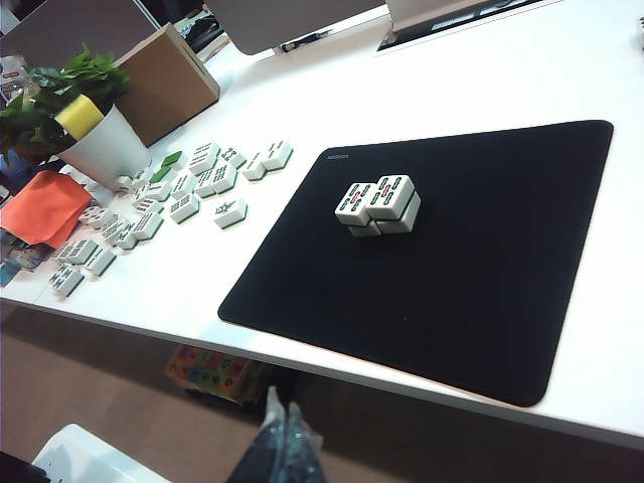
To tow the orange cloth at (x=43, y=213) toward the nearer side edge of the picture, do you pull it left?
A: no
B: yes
B
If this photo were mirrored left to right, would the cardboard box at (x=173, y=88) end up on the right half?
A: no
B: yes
B
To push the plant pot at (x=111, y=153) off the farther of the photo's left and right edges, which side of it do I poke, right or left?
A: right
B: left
B
